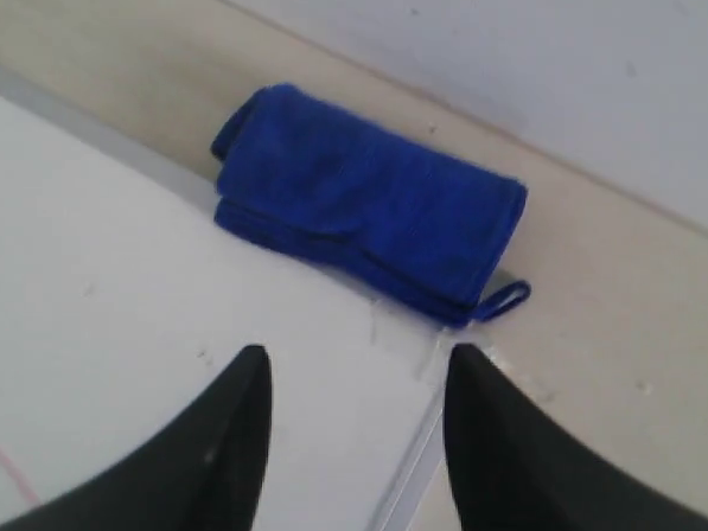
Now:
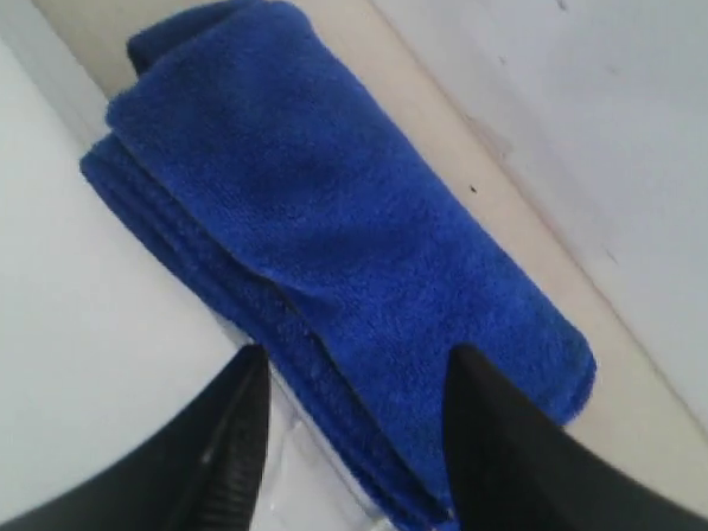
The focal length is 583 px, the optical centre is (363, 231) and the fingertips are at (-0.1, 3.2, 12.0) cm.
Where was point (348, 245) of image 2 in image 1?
[359, 194]
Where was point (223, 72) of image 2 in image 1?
[261, 139]
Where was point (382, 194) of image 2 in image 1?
[366, 159]
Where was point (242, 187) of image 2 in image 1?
[293, 192]
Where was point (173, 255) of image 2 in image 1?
[276, 243]
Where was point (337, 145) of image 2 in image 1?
[332, 146]
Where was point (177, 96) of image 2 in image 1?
[244, 163]
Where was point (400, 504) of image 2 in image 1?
[446, 313]
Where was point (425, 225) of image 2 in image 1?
[393, 163]
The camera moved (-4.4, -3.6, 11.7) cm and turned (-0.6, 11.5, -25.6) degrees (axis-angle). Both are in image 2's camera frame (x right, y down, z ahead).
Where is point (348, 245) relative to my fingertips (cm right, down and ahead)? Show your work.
Same point in image 1: (359, 194)
Lens distortion: small
Without the rotation = (359, 194) rotated by (0.6, -11.5, 25.6) degrees = (262, 163)
Parallax in x = 262 - 348 = -86 px
Pixels from centre = 262 - 363 = -101 px
Depth = (focal length · move right - pixels from centre · move ahead) / parallax = (583 · (-4.4) - (-101) · 11.7) / (-86) = (-2565.2 - (-1181.7)) / (-86) = -1383.5 / (-86) = 16.1 cm
Right of the camera = (x - centre x) · depth / focal length = (348 - 363) · 16.1 / 583 = -0.4 cm
Down from the camera = (y - centre y) · depth / focal length = (245 - 231) · 16.1 / 583 = 0.4 cm
Offset = (right, down, depth) - fingertips = (-0.4, 0.4, 16.1) - (-0.1, 3.2, 12.0) = (-0.3, -2.8, 4.1) cm
Is that point where the fingertips would close? no
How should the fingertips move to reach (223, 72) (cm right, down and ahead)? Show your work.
Same point in image 1: (261, 139)
Lens distortion: small, but there's too little parallax to triangulate reliably
Depth by eye ≈ 15.9 cm
Right of the camera = (x - centre x) · depth / focal length = (223 - 363) · 15.9 / 583 = -3.8 cm
Down from the camera = (y - centre y) · depth / focal length = (72 - 231) · 15.9 / 583 = -4.3 cm
Offset = (right, down, depth) - fingertips = (-3.8, -4.3, 15.9) - (-0.1, 3.2, 12.0) = (-3.7, -7.5, 3.9) cm
Is that point where the fingertips would close? no
